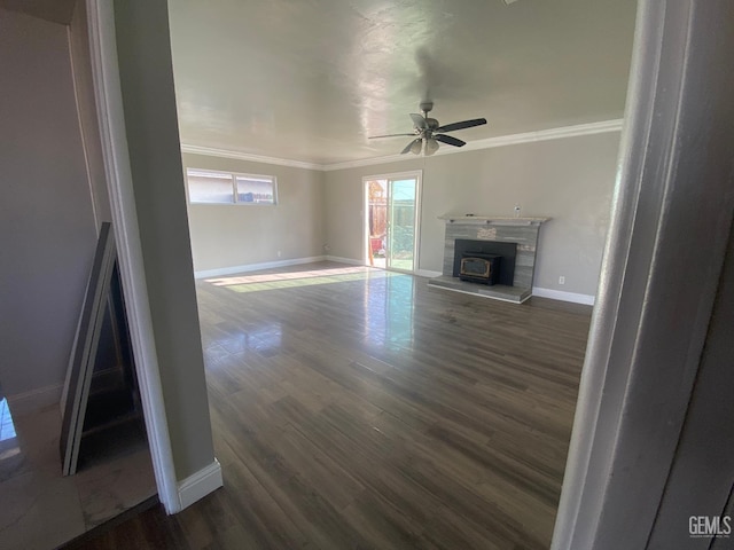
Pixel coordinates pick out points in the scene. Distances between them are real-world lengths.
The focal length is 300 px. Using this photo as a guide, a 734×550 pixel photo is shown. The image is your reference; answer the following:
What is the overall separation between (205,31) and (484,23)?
1.90 meters

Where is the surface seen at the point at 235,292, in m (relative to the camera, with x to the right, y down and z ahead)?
(-2.20, 0.30, 5.07)

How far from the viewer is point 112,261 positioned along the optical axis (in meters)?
1.67

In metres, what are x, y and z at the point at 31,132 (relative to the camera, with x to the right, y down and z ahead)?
(-2.04, -0.87, 1.84)

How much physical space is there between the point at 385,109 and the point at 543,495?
3.76 meters

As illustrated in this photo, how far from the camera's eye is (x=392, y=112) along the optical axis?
372 cm

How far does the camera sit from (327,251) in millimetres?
8383

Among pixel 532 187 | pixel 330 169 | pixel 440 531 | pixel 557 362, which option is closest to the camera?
pixel 440 531

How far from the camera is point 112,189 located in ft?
3.58

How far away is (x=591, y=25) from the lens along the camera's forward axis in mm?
1995

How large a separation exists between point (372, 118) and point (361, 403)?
11.4 ft

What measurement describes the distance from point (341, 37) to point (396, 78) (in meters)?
0.77

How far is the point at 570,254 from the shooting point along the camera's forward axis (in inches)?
181

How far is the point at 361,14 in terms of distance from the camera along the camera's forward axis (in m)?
1.92

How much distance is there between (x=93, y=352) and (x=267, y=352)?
1.47 meters

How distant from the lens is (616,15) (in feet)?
6.18

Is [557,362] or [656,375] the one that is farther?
[557,362]

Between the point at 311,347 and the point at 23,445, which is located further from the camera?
the point at 311,347

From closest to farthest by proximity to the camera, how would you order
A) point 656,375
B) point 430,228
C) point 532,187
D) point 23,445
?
1. point 656,375
2. point 23,445
3. point 532,187
4. point 430,228

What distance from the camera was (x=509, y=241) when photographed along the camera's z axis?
5.02m

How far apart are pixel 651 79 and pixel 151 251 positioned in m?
1.43

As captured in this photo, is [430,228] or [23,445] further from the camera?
[430,228]

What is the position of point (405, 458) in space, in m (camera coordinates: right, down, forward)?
(0.22, 1.03, 1.70)
